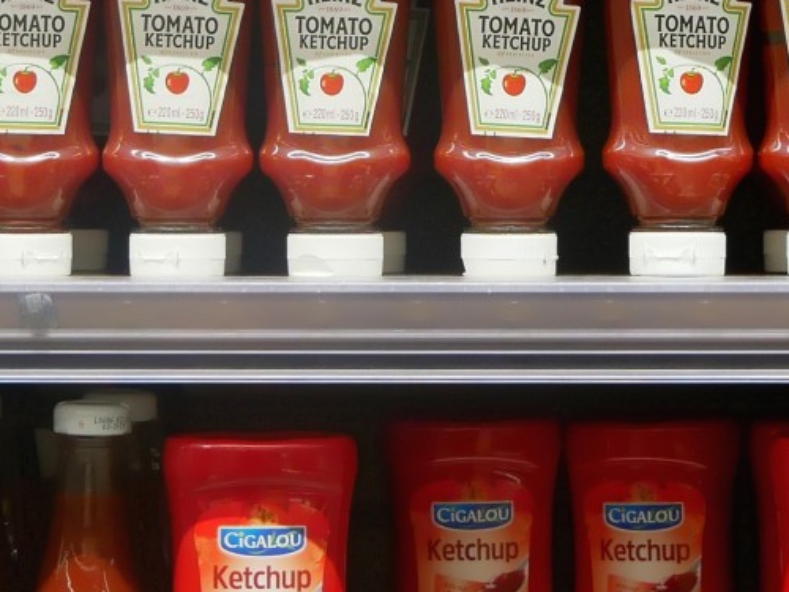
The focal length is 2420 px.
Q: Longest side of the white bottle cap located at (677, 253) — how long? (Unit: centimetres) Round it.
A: In real life, the white bottle cap located at (677, 253) is about 4 centimetres long.
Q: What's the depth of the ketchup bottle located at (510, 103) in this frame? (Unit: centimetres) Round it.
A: The distance between the lens and the ketchup bottle located at (510, 103) is 112 centimetres.
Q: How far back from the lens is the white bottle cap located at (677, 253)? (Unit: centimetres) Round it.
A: The camera sees the white bottle cap located at (677, 253) at a depth of 111 centimetres.
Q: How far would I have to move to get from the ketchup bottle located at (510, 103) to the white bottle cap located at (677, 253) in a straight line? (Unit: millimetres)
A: Measured point to point, the ketchup bottle located at (510, 103) and the white bottle cap located at (677, 253) are 103 millimetres apart.
